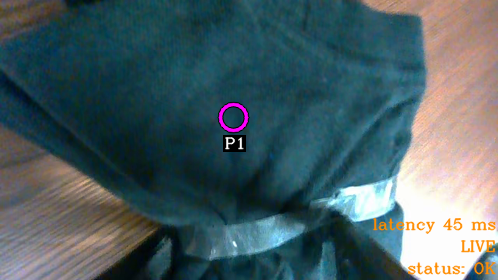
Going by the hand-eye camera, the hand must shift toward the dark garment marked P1 up.
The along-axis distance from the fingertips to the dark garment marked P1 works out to 0.012 m.
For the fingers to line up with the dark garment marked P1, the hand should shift 0.004 m left.
